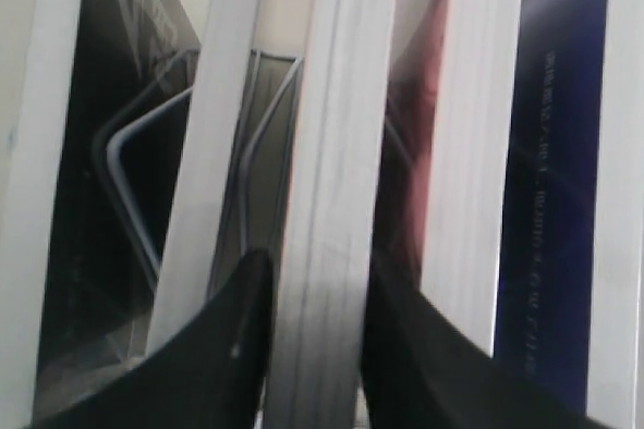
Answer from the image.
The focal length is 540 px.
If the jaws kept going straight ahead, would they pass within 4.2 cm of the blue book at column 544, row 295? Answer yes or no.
No.
